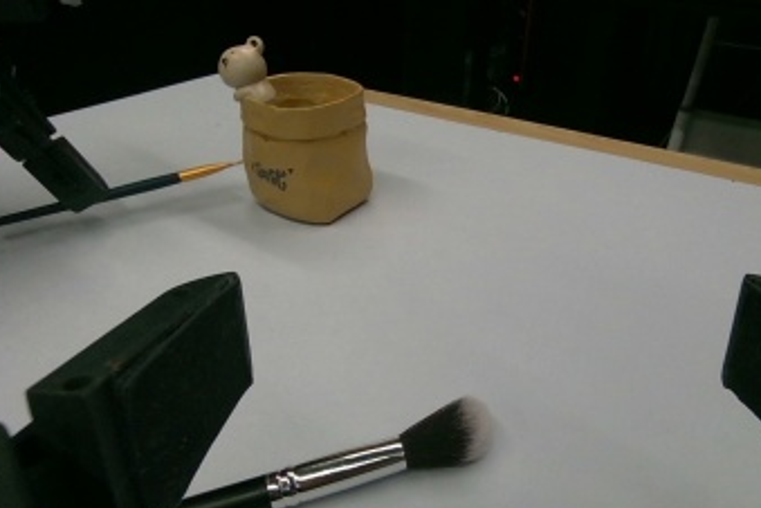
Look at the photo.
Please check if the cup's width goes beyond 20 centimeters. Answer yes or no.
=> No
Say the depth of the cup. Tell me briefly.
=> 28.3 centimeters.
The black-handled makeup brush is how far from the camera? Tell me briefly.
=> Roughly 16.3 centimeters.
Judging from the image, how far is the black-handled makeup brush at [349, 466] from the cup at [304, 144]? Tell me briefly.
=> Approximately 19.0 centimeters.
